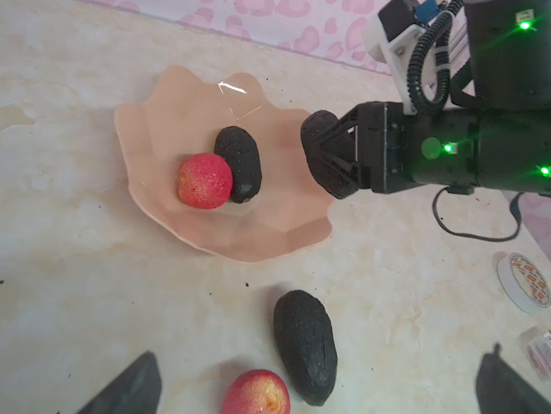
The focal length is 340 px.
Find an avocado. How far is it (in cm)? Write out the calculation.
Location: (302, 325)
Edges: (280, 353), (333, 342)
Span in the image = sqrt((333 - 280)^2 + (353 - 342)^2) = 54 px
Actual span ≈ 4.9 cm
Distance = focal length * actual span / span in the image = 340 * 4.9 / 54 = 30.9 cm
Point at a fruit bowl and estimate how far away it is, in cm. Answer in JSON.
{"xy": [170, 127], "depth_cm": 38.6}
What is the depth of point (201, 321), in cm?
31.4
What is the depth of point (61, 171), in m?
0.332
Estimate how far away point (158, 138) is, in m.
0.371
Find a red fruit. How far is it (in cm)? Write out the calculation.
Location: (203, 171)
Edges: (205, 153), (205, 208)
Span in the image = 208 - 153 = 55 px
Actual span ≈ 5.1 cm
Distance = focal length * actual span / span in the image = 340 * 5.1 / 55 = 31.5 cm
